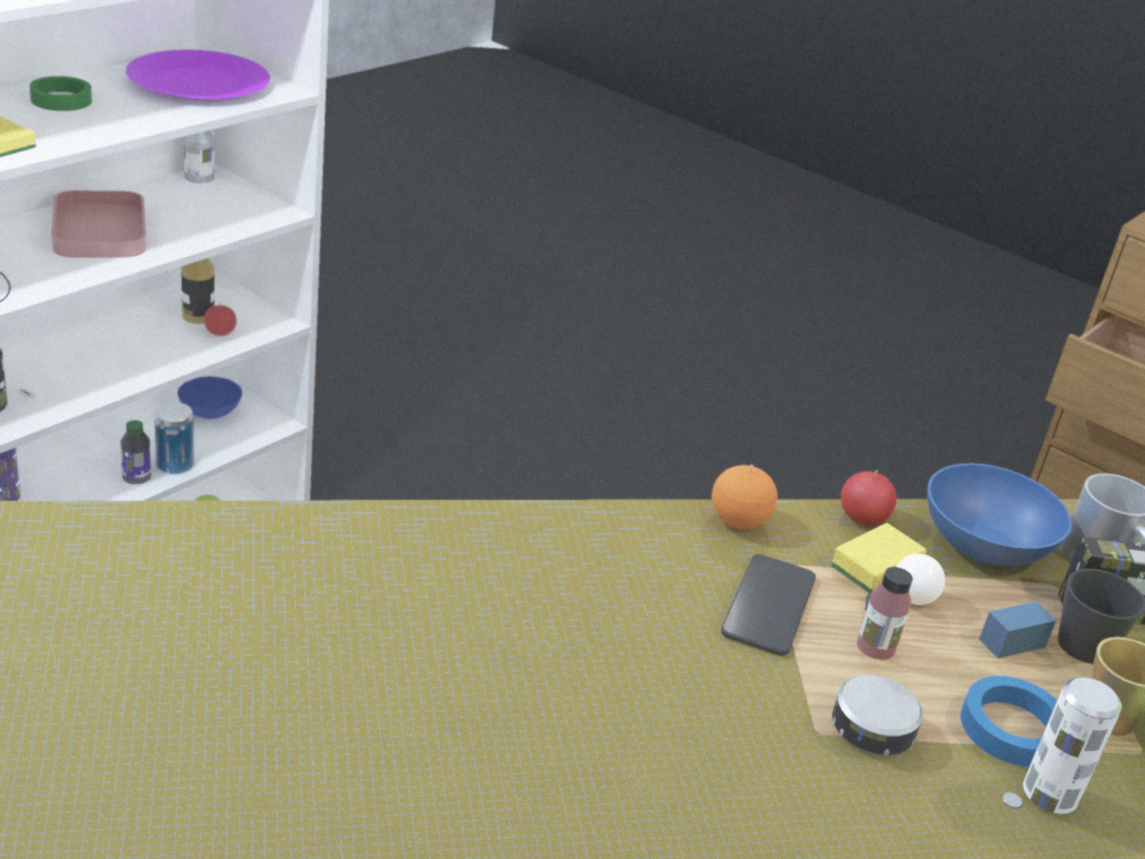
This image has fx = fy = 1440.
Operator: Say how far the coin seen at (1011, 800) is from the sponge seen at (874, 555). Answer in centimetres.
Robot: approx. 35 cm
Operator: What's the distance from my viewpoint to the coin seen at (1011, 800), in centimetres?
Robot: approx. 138 cm
Operator: Which is nearer to the camera, would you say: the sponge seen at (874, 555) or the spot at pixel (1100, 115)?
Robot: the sponge seen at (874, 555)
Operator: What distance is there between the cup seen at (1091, 623) and the spot at pixel (1081, 542), in centimetres?
Robot: approx. 12 cm
Operator: Estimate depth: the spot at pixel (1081, 542). Answer in centimetres.
Robot: approx. 163 cm
Operator: If I drew a straight line from the spot at pixel (1054, 624) to the spot at pixel (1051, 561), how long would it be, in centimetres?
Robot: approx. 18 cm
